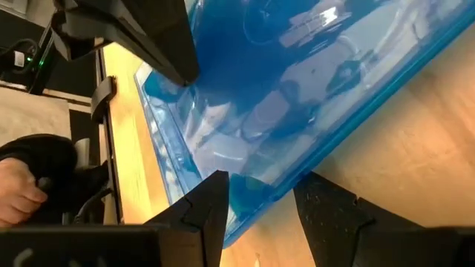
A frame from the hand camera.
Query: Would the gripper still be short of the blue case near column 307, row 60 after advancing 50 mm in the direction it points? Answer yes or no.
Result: no
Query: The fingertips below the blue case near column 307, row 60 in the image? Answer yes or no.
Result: yes
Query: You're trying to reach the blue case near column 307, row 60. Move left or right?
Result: right
